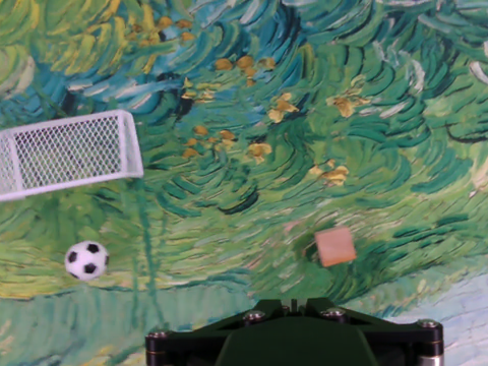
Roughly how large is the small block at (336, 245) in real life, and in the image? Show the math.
Physical size ≈ 3.2 cm
Endpoints: (318, 250), (352, 241)
Size in pixels = sqrt((352 - 318)^2 + (250 - 241)^2) = 35 px
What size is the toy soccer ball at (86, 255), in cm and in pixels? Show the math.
Physical size ≈ 3.5 cm
Endpoints: (86, 241), (86, 281)
Size in pixels = 281 - 241 = 40 px
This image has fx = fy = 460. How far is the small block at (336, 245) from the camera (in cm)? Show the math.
Depth = focal length * physical size / size in pixels = 460 * 3.2 / 35 = 42.1 cm
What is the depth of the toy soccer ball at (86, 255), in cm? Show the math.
Depth = focal length * physical size / size in pixels = 460 * 3.5 / 40 = 40.2 cm
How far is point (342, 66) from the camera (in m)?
0.450
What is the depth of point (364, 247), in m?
0.448
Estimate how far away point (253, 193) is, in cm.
44.4
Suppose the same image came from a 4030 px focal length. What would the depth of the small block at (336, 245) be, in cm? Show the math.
Depth = focal length * physical size / size in pixels = 4030 * 3.2 / 35 = 368.5 cm
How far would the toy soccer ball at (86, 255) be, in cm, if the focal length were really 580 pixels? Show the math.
Depth = focal length * physical size / size in pixels = 580 * 3.5 / 40 = 50.8 cm
